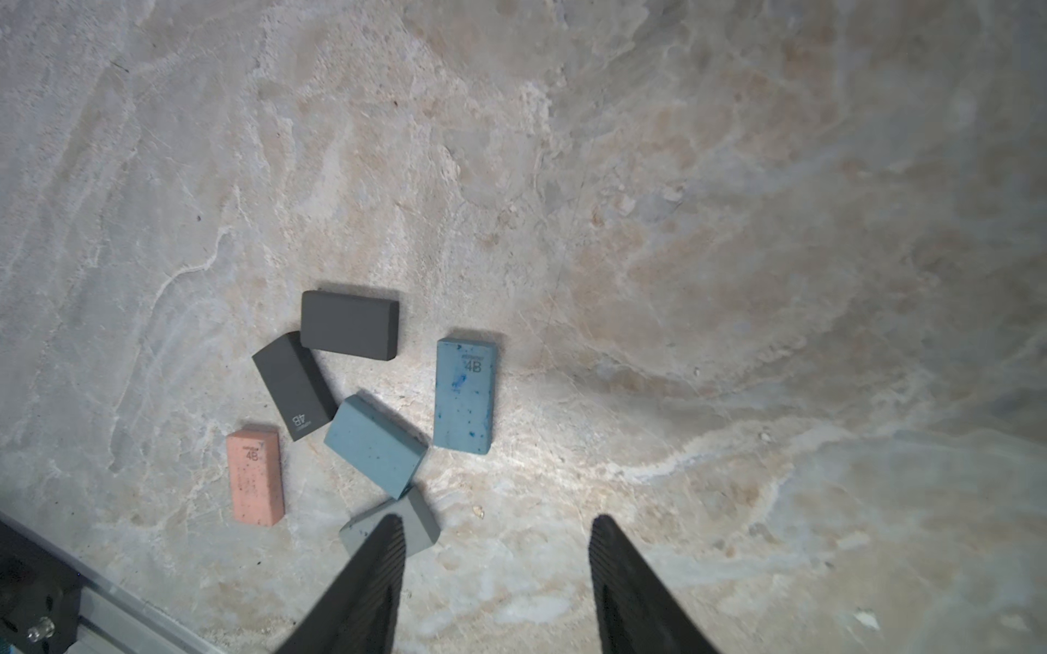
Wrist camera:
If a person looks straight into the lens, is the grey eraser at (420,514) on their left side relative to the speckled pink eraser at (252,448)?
yes
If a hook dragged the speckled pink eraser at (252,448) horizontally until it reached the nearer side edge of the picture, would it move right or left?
left
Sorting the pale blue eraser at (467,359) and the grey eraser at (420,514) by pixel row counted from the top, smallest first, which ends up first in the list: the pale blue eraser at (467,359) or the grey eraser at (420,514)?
the pale blue eraser
